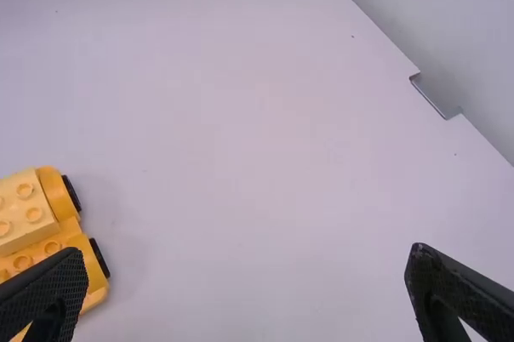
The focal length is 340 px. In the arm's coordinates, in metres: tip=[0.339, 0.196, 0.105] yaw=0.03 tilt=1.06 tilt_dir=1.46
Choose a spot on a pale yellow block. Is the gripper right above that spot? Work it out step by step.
Pale yellow block: at (15, 213)
Where the gripper would land: (192, 317)
Offset right in the image ≈ -0.105 m
Offset up in the image ≈ 0.043 m
Image right, in the arm's axes = (cos(yaw), sin(yaw)) = (cos(0.03), sin(0.03)) = (1.000, 0.030)
Image up, in the arm's axes = (-sin(yaw), cos(yaw)) = (-0.030, 1.000)
Move = offset right × image right + offset up × image up = -0.105 × (1.000, 0.030) + 0.043 × (-0.030, 1.000) = (-0.106, 0.040) m
Goal = tip + move = (0.339, 0.196) + (-0.106, 0.040) = (0.233, 0.236) m
Length of the move = √((-0.106)² + 0.040²) = 0.113 m
Lined up (within 0.02 m)? 0.113 ≥ 0.02, so no
